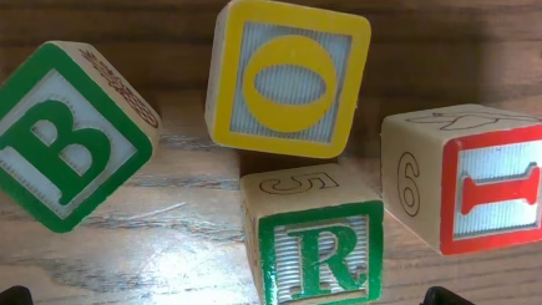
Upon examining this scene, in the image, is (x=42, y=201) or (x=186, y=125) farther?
(x=186, y=125)

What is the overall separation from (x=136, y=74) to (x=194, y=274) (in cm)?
6.3

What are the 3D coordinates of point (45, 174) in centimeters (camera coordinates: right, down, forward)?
(-4.6, 0.5, 7.8)

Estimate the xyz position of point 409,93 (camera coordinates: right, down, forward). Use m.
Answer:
(0.039, -0.017, 0.123)

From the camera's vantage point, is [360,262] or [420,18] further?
[420,18]

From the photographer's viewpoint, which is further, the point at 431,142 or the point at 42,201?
the point at 431,142

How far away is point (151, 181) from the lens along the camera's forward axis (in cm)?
11.3

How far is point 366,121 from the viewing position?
0.122 meters

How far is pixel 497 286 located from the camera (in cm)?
14.8

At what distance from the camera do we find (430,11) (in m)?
0.118

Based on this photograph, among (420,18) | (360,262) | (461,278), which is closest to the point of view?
(360,262)

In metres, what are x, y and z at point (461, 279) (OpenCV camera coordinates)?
(0.064, 0.044, 0.144)

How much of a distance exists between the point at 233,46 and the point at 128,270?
78 mm

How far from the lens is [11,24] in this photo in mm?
96

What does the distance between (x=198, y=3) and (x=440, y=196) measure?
0.076 metres

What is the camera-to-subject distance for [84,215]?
0.267 ft

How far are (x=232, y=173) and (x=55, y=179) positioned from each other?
51 millimetres

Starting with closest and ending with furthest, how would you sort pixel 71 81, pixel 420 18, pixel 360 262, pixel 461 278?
pixel 71 81, pixel 360 262, pixel 420 18, pixel 461 278

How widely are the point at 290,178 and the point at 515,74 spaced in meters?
0.074

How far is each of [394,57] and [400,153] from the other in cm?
2.7

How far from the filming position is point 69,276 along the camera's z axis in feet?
0.377

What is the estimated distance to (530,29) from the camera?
0.411 ft

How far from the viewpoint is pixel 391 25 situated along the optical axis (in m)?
0.117
